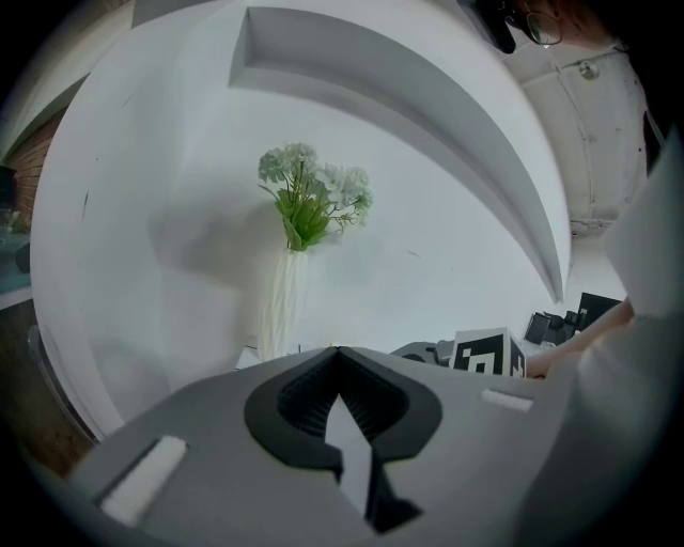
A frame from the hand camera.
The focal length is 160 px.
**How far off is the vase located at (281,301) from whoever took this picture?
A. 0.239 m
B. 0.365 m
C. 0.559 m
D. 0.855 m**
A. 0.239 m

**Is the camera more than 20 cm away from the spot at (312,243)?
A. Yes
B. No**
A. Yes

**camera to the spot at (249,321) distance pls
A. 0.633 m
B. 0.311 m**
B. 0.311 m

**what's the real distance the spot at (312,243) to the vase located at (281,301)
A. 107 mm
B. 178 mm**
A. 107 mm

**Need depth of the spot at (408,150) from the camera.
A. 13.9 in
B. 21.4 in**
A. 13.9 in

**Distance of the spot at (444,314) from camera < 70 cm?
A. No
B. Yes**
B. Yes

